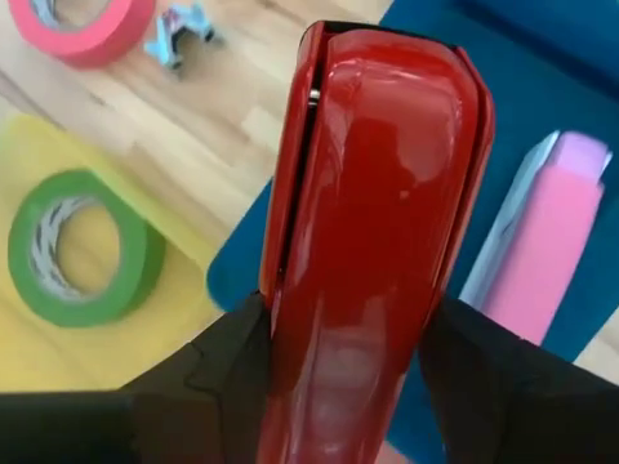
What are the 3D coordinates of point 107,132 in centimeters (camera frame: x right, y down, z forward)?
(-16.5, -8.2, 33.9)

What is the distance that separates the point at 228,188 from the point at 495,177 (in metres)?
0.19

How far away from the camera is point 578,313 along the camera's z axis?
21.1 cm

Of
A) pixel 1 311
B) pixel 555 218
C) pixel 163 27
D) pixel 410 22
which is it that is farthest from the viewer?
pixel 1 311

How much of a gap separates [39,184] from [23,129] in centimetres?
4.3

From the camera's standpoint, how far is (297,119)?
0.08 meters

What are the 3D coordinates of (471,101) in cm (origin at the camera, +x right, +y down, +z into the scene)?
(2.8, -2.3, 7.4)

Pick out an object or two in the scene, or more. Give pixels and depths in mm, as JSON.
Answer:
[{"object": "red stapler", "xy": [372, 221], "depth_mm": 78}, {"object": "pink stapler", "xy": [552, 245], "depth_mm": 212}]

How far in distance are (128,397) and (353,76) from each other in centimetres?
6.0

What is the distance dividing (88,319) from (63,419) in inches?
12.35

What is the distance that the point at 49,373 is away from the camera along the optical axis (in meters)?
0.34

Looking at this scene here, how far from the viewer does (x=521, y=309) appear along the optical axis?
209 millimetres

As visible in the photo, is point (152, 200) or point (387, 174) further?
point (152, 200)

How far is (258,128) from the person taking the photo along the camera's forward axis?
314mm

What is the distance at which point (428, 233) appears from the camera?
7.9cm

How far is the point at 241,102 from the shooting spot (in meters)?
0.32

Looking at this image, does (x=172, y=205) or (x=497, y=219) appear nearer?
(x=497, y=219)

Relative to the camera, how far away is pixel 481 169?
0.261 ft
